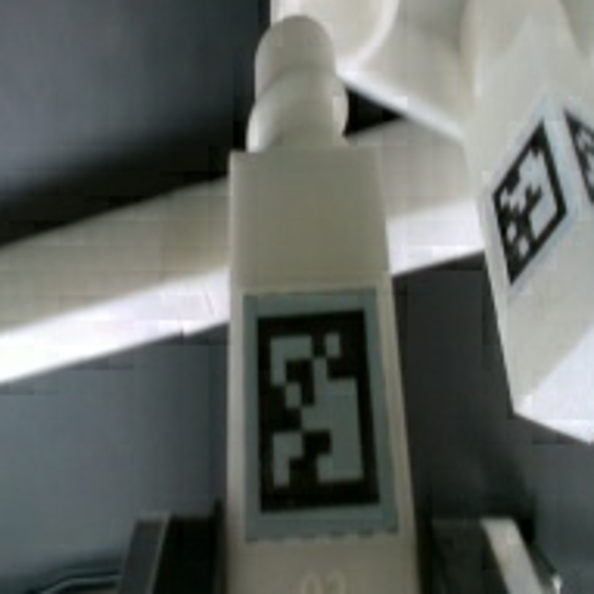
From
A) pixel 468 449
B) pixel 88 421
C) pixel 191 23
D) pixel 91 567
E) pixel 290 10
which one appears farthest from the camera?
pixel 91 567

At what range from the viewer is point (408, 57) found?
0.171m

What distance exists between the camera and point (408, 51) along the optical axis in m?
0.172

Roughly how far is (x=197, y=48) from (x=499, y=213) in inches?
4.43

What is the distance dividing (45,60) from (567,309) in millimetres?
182

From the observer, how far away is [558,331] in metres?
0.126

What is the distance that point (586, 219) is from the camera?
12.5 cm

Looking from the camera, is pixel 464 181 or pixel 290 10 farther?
pixel 464 181

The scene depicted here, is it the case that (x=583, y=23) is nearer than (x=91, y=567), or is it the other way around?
(x=583, y=23)

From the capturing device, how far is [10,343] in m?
0.216

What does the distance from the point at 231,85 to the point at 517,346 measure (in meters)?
0.118

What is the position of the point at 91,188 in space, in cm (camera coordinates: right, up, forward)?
(-9.1, 2.7, 21.8)

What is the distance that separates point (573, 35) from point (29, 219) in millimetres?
225

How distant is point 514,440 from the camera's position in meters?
0.347

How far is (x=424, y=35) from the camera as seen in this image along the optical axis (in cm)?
18.0

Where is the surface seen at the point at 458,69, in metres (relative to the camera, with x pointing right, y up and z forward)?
(0.058, 0.046, 0.179)

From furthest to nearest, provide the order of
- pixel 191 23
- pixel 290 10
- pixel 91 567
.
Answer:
1. pixel 91 567
2. pixel 191 23
3. pixel 290 10

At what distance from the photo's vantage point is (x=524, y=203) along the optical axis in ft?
0.468

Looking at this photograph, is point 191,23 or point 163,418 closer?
point 191,23

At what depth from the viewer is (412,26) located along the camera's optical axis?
179mm

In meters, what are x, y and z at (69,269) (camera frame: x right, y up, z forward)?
(-0.101, 0.007, 0.217)

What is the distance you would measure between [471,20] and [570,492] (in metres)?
0.303

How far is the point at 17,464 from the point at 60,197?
171 millimetres
